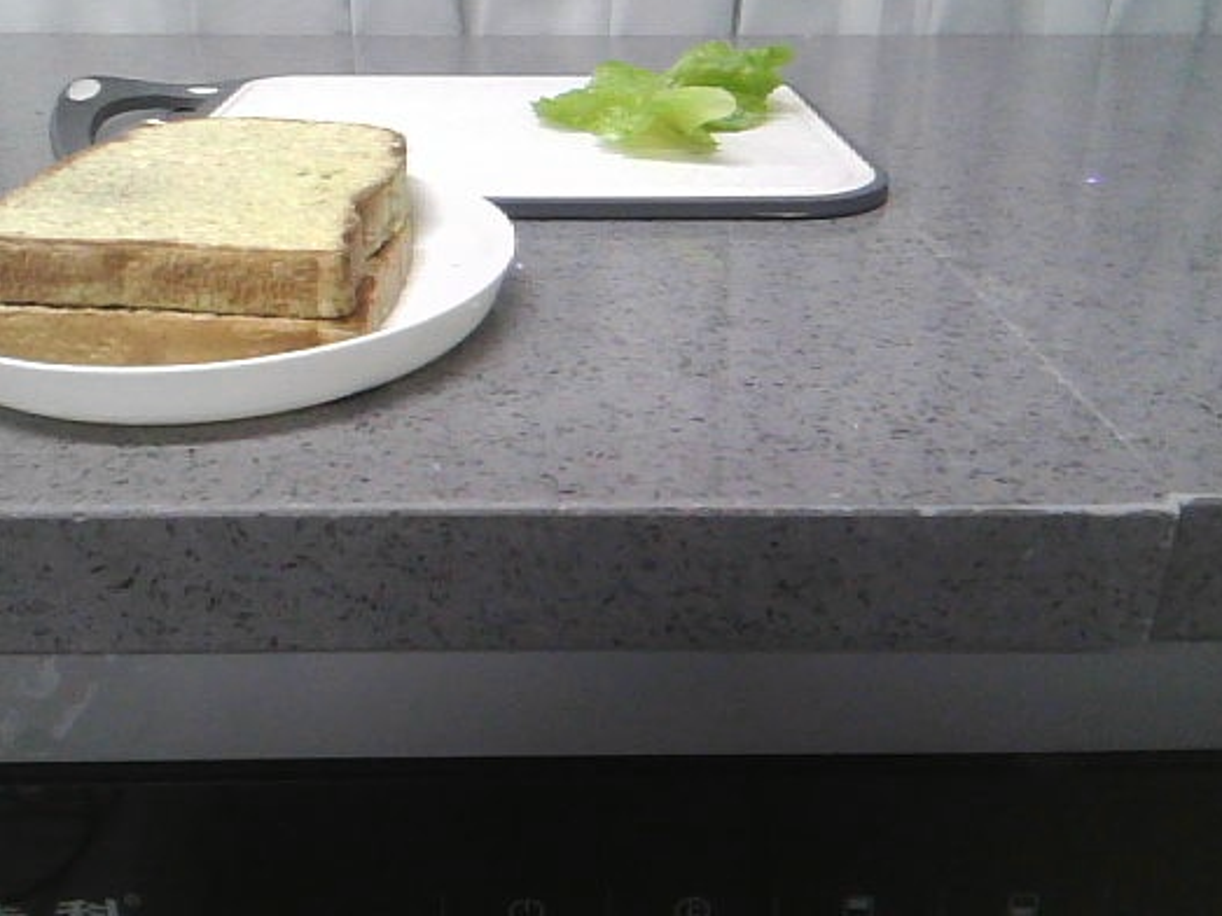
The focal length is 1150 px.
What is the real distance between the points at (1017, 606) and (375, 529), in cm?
15.0
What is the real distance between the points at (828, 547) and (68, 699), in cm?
19.8
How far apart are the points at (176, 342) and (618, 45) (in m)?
0.613
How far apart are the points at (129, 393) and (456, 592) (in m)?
0.091
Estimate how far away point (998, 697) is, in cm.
30.6
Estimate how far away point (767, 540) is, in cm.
26.1
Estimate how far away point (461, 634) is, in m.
0.271
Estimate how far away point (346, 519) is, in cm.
25.9
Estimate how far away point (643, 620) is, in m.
0.269
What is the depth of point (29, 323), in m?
0.304
